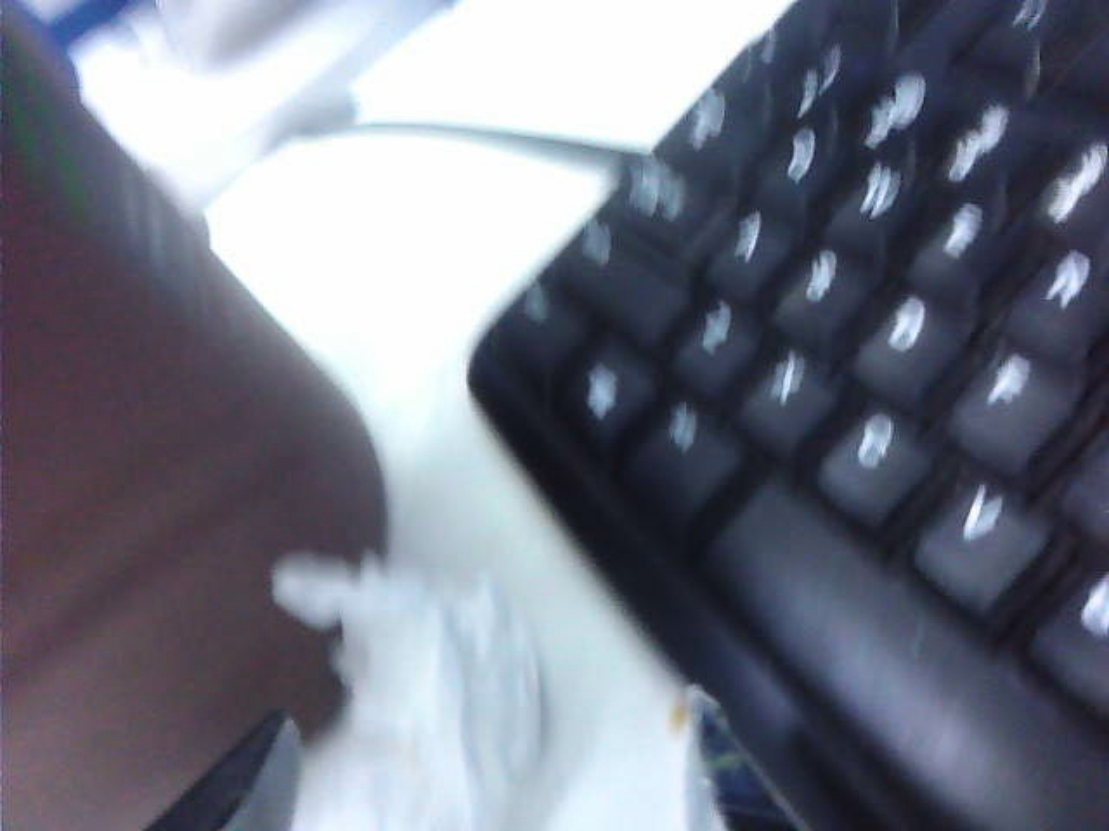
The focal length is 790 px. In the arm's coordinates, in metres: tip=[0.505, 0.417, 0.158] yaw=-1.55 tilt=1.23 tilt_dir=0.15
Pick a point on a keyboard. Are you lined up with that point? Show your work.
Keyboard: pixel (799, 385)
Going straight down, the gripper lands at: (629, 815)
Offset right in the image: about 0.043 m
Offset up in the image: about 0.060 m
Image right, in the arm's axes = (cos(yaw), sin(yaw)) = (cos(-1.55), sin(-1.55)) = (0.021, -1.000)
Image up, in the arm's axes = (-sin(yaw), cos(yaw)) = (1.000, 0.021)
Move = offset right * image right + offset up * image up = 0.043 * (0.021, -1.000) + 0.060 * (1.000, 0.021) = (0.061, -0.042) m
Target = tip + move = (0.505, 0.417) + (0.061, -0.042) = (0.566, 0.375) m
Distance to move = sqrt(0.061^2 + (-0.042)^2) = 0.074 m
Lined up (within 0.02 m)? 0.074 >= 0.02, so no
